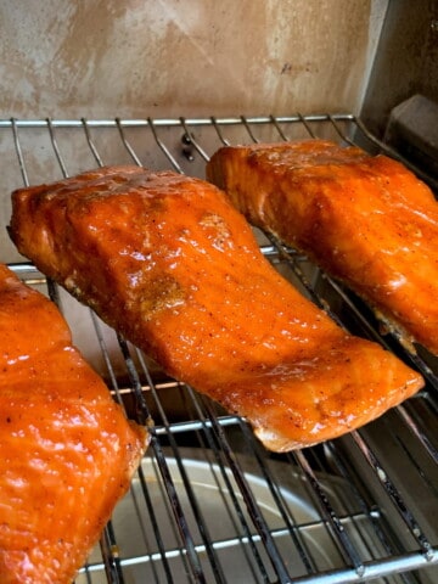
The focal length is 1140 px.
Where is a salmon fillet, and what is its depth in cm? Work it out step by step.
Pixel: (207, 302)
Opposite edges: (24, 189), (375, 415)
Span in the image = sqrt((375 - 24)**2 + (415 - 189)**2) = 417 px
Physical span ~ 12.5 cm
Depth = focal length * physical span / span in the image = 1140 * 12.5 / 417 = 34.2 cm
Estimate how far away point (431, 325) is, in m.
0.354
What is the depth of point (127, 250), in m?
0.345
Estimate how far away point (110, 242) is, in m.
0.345
